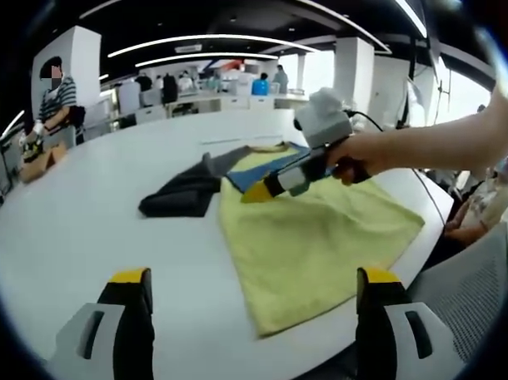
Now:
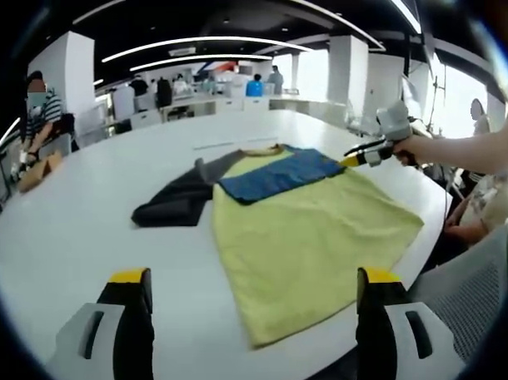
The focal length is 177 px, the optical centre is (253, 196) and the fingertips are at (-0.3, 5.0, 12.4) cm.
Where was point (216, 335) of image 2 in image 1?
[223, 324]
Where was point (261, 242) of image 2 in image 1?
[267, 234]
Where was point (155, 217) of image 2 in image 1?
[162, 207]
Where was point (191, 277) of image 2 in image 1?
[198, 267]
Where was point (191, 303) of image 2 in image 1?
[198, 293]
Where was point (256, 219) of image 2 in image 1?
[262, 212]
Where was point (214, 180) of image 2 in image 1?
[221, 174]
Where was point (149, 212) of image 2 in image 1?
[156, 202]
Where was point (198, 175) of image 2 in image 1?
[205, 168]
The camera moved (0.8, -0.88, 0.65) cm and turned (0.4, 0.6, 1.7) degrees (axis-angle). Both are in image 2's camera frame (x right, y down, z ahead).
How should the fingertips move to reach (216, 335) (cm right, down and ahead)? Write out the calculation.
In image 1: (223, 324)
Lens distortion: too large to triangulate
Depth ≈ 12.9 cm
Right of the camera ≈ -3.5 cm
Down from the camera ≈ 13.4 cm
From the fingertips = (right, down, depth) - fingertips = (-3.5, 13.4, 12.9) - (-0.3, 5.0, 12.4) = (-3.2, 8.4, 0.5) cm
Is that point where the fingertips would close? no
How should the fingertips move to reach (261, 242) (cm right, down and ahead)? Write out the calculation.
In image 1: (267, 234)
Lens distortion: small
With the camera's turn undone = (267, 234) rotated by (-0.4, -0.6, -1.7) degrees = (266, 235)
Disparity in y = 235 - 242 = -7 px, too small to triangulate
Depth ≈ 23.0 cm
Right of the camera = (x - centre x) × depth / focal length = (261 - 253) × 23.0 / 177 = 1.0 cm
Down from the camera = (y - centre y) × depth / focal length = (242 - 196) × 23.0 / 177 = 6.0 cm
From the fingertips = (right, down, depth) - fingertips = (1.0, 6.0, 23.0) - (-0.3, 5.0, 12.4) = (1.3, 1.0, 10.6) cm
Is that point where the fingertips would close? no
